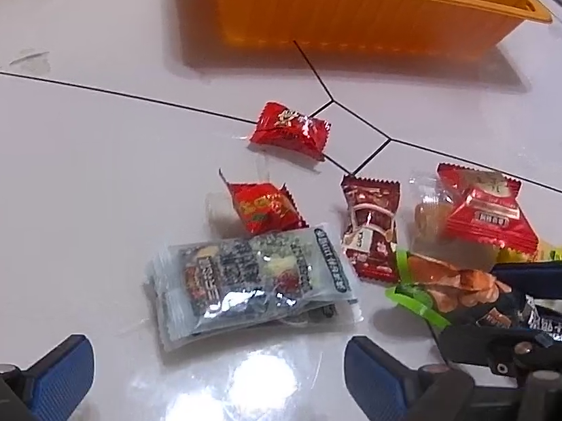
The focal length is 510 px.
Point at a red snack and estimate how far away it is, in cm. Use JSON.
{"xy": [280, 126], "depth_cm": 27.4}
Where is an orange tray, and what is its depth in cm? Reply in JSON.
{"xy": [454, 7], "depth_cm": 30.5}
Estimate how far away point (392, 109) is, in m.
0.32
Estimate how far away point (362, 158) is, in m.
0.29
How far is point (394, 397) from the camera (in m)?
0.11
